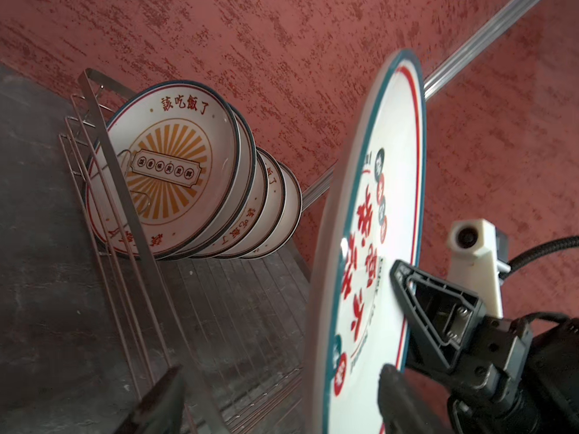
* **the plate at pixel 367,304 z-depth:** 0.179 m.
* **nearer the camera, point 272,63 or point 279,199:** Point 279,199.
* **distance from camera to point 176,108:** 0.349 m.
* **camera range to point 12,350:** 0.215 m.
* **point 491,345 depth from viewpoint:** 0.223 m.
